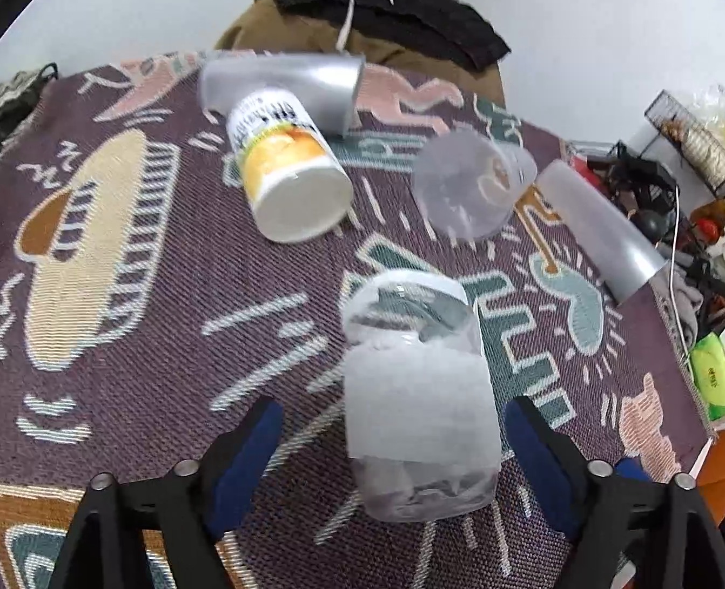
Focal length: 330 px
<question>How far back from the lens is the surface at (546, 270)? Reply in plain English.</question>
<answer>The depth is 28.8 cm.</answer>
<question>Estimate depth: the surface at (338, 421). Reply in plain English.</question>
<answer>About 16.3 cm from the camera.</answer>
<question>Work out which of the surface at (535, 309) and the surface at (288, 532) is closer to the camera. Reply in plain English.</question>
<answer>It's the surface at (288, 532).</answer>
